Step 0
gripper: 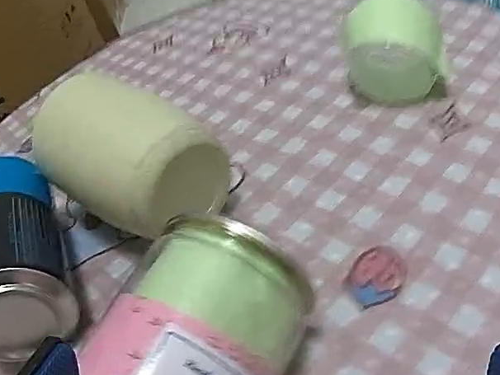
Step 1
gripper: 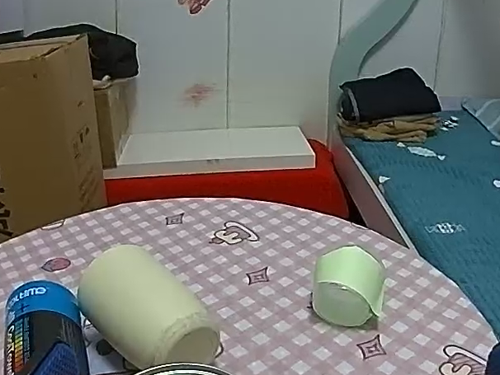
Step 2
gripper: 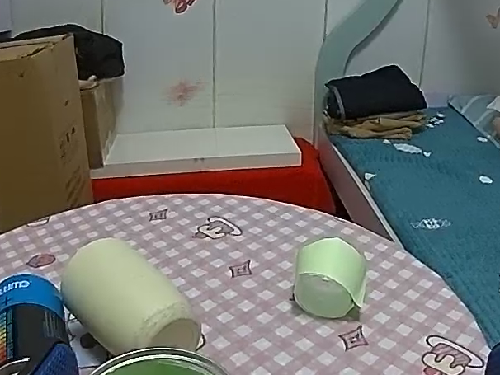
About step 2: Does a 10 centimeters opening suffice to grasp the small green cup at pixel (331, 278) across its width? yes
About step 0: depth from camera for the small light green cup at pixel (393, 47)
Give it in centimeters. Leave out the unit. 27.3
